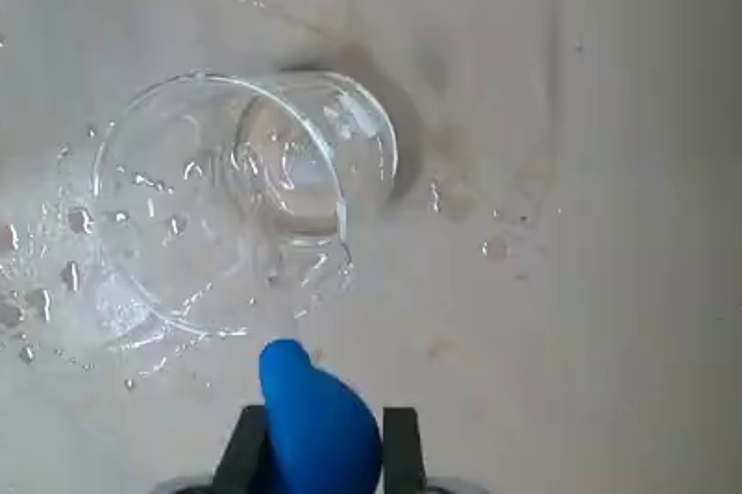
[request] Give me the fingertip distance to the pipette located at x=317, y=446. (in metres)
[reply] 0.020 m
